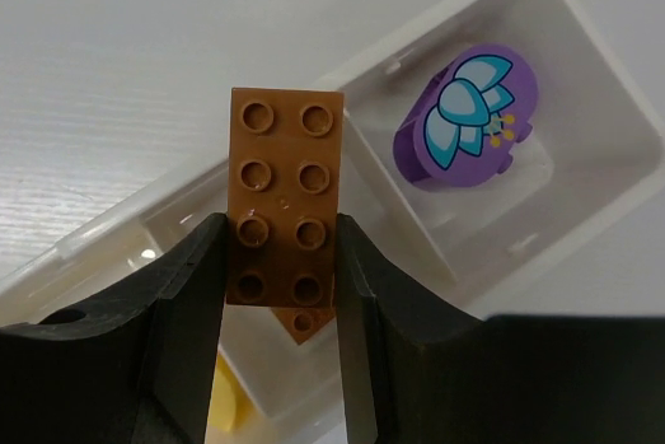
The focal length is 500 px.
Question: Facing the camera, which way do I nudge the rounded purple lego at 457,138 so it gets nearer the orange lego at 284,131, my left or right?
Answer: right

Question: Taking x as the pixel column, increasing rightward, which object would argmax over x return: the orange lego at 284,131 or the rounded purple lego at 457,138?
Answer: the rounded purple lego

